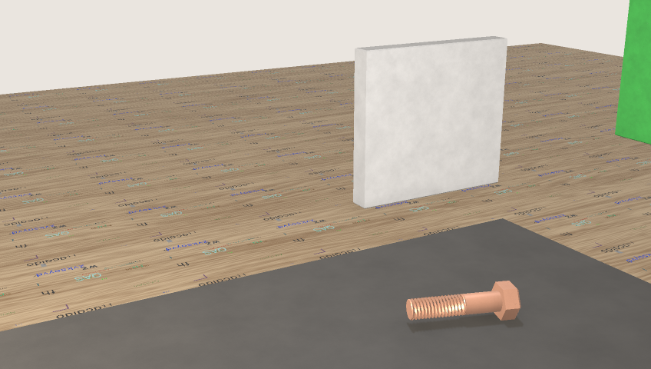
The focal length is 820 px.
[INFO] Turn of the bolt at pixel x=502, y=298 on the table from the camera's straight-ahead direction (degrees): 78 degrees
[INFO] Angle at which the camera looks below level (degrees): 18 degrees
